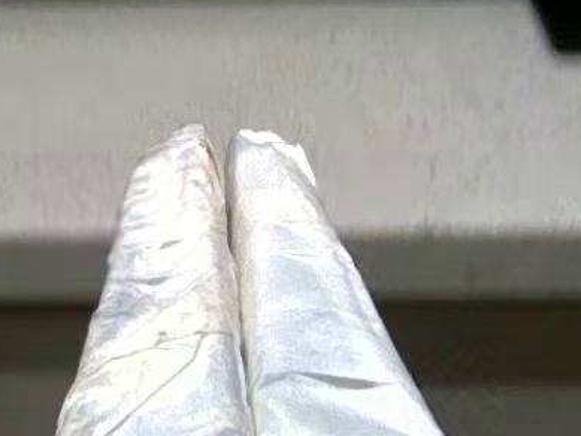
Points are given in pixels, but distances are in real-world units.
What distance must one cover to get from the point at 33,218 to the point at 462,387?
0.211 m

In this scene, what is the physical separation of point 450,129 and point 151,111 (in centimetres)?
12.6

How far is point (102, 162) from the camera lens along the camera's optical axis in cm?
39.9

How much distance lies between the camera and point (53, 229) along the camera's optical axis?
1.217 feet

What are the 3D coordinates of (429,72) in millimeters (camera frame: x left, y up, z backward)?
(-59, 65, -452)

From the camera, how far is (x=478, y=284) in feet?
1.299

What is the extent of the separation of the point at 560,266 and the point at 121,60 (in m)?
0.207

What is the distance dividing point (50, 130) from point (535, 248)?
20.0cm

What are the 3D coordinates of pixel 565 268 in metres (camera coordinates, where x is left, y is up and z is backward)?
(-0.102, -0.019, -0.396)

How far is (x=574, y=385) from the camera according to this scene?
467 mm

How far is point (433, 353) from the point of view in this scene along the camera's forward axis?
0.443 metres

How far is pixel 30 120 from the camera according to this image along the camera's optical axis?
0.414 meters

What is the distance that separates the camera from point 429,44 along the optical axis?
466mm

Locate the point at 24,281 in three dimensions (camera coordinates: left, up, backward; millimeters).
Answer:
(105, -25, -373)

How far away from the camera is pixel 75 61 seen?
1.452 ft

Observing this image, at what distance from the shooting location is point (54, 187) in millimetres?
387
